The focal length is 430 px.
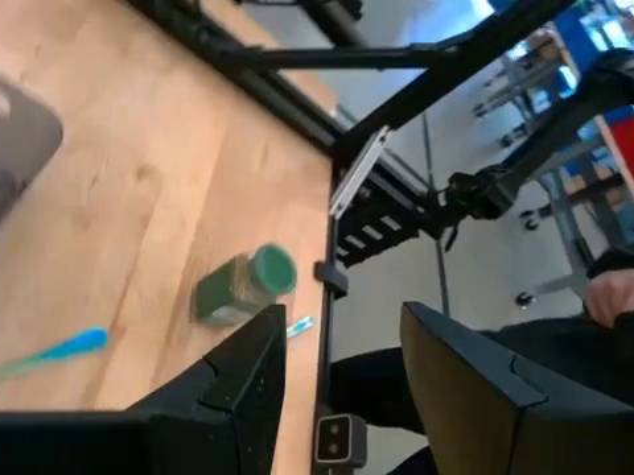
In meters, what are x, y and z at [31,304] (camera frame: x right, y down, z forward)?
(-0.213, 0.050, 0.307)

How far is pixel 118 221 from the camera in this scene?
38.4 centimetres

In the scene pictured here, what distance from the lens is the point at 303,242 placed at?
1.828 feet

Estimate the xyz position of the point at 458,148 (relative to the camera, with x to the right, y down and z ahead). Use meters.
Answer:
(1.273, -0.801, 3.903)

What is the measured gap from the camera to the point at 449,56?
54.5 cm

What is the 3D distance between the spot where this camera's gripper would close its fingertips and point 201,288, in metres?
0.308

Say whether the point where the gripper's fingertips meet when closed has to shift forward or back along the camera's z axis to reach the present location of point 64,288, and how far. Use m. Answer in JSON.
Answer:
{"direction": "forward", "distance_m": 0.218}

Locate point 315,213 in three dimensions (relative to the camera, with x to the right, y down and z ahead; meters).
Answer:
(-0.004, -0.034, 0.603)

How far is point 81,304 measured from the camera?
0.332 metres

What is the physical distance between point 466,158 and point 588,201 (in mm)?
1219

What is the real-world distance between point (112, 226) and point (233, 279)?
4.96 inches

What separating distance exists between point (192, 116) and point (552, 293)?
3.983 m

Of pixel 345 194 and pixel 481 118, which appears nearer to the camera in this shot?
pixel 345 194

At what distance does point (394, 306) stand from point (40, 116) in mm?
2096

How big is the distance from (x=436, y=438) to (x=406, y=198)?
72.2cm

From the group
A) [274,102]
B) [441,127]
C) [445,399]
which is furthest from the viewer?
[441,127]

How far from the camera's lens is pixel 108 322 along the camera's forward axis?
1.119 ft

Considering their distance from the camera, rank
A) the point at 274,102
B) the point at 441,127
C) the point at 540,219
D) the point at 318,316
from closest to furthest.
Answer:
the point at 318,316
the point at 274,102
the point at 441,127
the point at 540,219

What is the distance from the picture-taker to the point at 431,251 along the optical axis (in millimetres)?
2823

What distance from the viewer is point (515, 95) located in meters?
4.662

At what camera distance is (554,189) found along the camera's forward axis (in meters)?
4.242

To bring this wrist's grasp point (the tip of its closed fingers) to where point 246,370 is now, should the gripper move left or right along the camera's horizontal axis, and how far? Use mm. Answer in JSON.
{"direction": "left", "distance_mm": 17}

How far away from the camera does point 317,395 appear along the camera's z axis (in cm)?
46.4

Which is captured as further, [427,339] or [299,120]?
[299,120]

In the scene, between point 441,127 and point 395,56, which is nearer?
point 395,56

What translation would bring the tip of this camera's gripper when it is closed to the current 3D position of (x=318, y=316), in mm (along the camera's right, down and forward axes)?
(-4, 75, 410)

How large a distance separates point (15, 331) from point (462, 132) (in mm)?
4340
